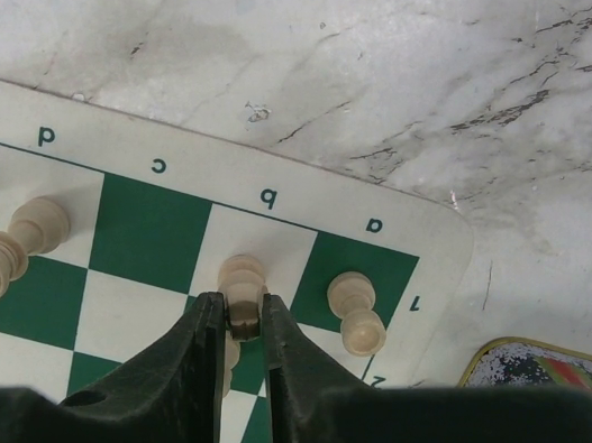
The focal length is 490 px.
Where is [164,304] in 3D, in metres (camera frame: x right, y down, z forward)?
(-0.048, 0.031, 0.175)

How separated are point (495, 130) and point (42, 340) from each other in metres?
0.178

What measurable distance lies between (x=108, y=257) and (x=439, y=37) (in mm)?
129

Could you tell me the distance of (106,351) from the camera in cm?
18.1

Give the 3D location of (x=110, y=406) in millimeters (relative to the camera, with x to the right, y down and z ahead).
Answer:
(-26, 26, 65)

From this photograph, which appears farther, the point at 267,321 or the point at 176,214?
the point at 176,214

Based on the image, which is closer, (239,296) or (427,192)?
(239,296)

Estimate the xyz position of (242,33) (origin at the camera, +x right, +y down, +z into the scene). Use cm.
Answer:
(-1.6, -5.6, 14.7)

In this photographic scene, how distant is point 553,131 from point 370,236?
0.217 feet

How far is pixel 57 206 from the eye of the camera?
0.522 ft

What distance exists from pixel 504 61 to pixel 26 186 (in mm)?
158

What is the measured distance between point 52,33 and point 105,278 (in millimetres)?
82

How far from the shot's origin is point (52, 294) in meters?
0.172

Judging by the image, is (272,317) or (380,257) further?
(380,257)

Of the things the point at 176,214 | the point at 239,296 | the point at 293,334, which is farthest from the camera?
the point at 176,214

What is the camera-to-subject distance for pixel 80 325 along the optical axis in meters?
0.177

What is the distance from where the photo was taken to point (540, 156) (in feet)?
0.541

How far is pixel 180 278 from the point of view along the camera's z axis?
172 millimetres

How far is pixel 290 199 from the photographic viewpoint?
6.47 inches

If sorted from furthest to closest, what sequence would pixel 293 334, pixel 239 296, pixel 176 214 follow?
1. pixel 176 214
2. pixel 239 296
3. pixel 293 334

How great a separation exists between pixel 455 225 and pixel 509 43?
0.193 feet

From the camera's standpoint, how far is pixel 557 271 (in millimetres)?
180

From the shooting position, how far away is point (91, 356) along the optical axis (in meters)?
0.181
